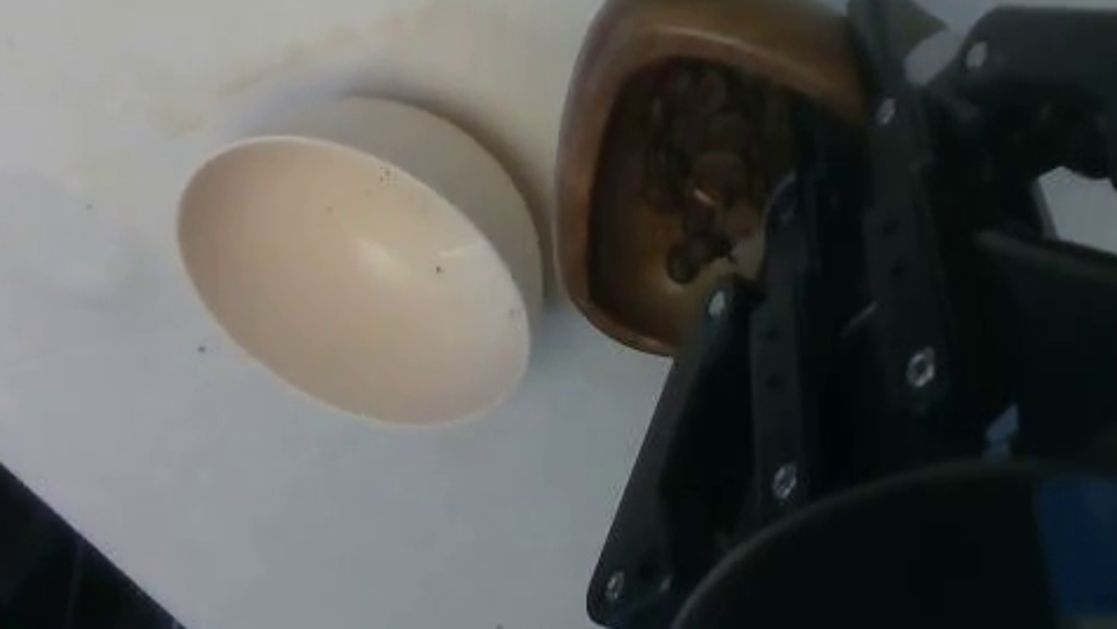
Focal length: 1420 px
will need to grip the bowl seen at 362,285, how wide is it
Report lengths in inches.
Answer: 4.5 inches wide.
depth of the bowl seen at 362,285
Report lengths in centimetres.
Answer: Roughly 50.1 centimetres.
